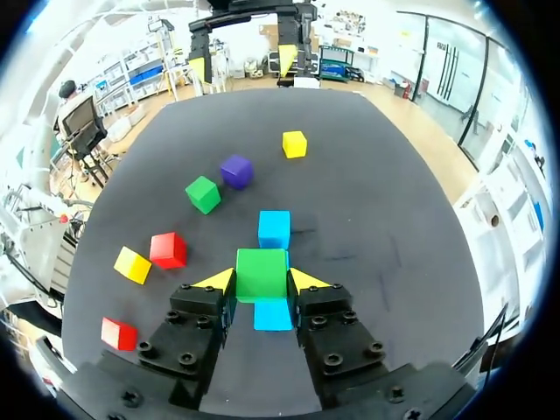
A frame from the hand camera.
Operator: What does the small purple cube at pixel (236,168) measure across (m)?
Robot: 0.044
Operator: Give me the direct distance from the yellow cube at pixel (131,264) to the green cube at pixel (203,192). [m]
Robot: 0.120
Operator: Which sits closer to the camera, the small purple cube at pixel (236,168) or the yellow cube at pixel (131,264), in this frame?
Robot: yellow cube
